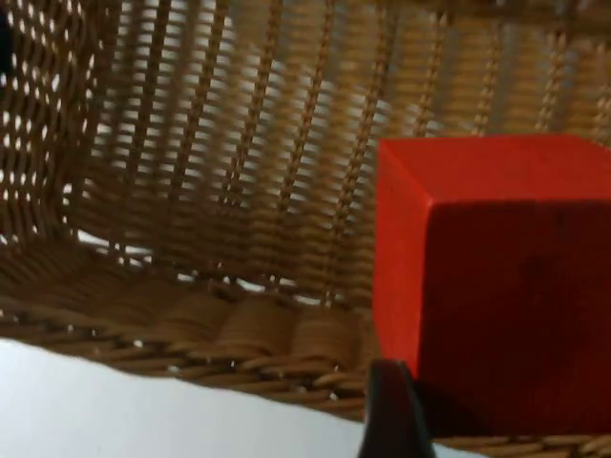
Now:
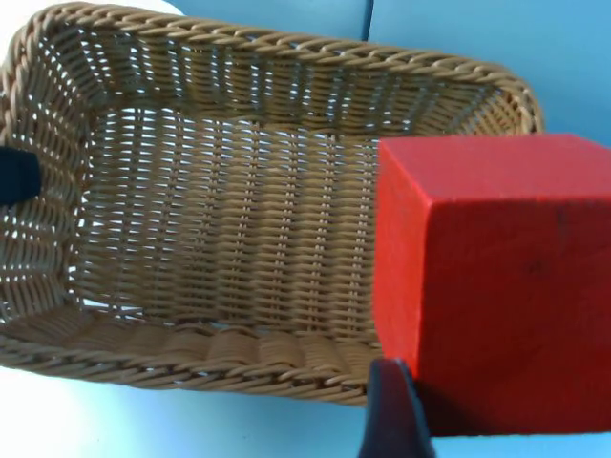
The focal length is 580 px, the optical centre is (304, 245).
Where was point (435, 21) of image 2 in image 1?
hidden
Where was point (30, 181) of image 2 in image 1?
moved
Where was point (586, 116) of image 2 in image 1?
hidden
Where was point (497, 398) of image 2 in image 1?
moved
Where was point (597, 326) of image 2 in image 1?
moved
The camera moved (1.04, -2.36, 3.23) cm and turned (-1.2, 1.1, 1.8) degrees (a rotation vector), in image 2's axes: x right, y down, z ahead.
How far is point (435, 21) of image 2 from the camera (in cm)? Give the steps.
In image 1: hidden, so can't triangulate
Depth ~ 41.9 cm
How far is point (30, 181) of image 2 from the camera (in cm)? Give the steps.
In image 1: it moved, so can't triangulate
Depth ~ 29.5 cm
